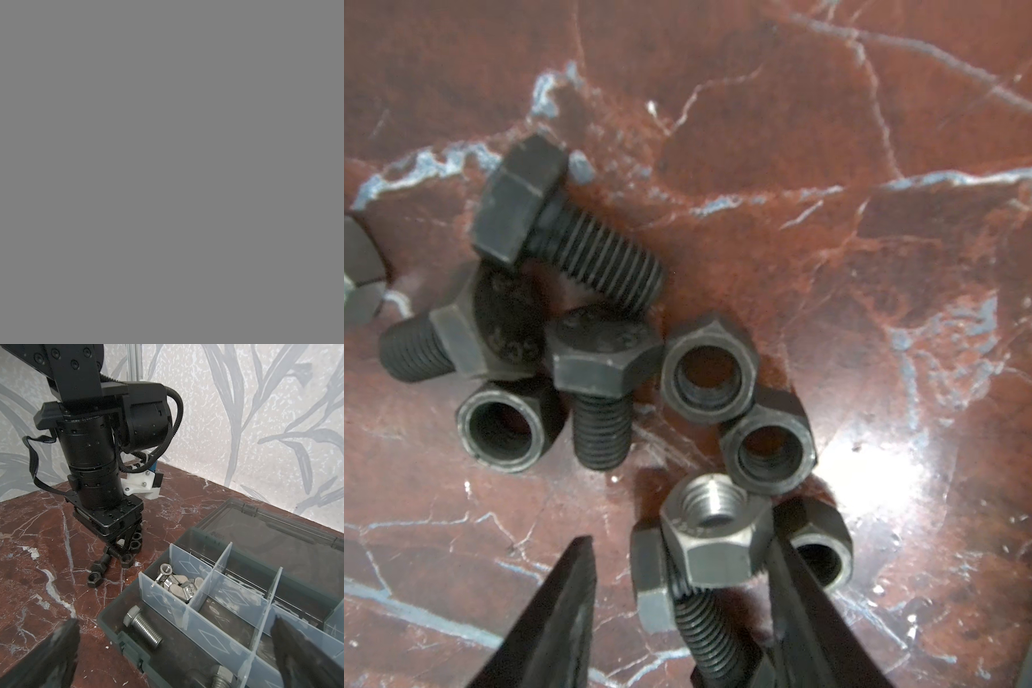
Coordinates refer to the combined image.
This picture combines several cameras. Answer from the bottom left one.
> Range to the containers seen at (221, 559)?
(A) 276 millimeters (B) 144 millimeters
(A) 276 millimeters
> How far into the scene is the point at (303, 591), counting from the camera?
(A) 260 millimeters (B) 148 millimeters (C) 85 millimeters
(A) 260 millimeters
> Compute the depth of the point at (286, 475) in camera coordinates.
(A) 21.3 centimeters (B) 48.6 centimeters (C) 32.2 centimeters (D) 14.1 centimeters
(B) 48.6 centimeters
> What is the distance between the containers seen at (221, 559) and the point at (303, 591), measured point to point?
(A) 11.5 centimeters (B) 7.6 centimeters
(A) 11.5 centimeters
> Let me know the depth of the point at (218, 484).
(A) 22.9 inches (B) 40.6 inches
(A) 22.9 inches
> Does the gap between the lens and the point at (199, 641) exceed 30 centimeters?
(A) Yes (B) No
(B) No
